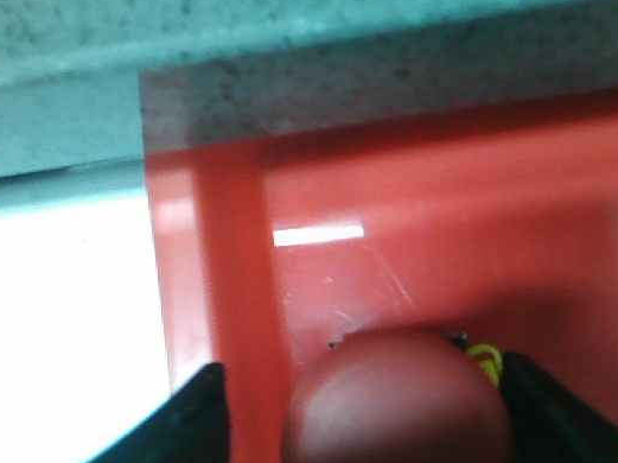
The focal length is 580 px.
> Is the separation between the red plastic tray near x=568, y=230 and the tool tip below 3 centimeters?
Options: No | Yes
No
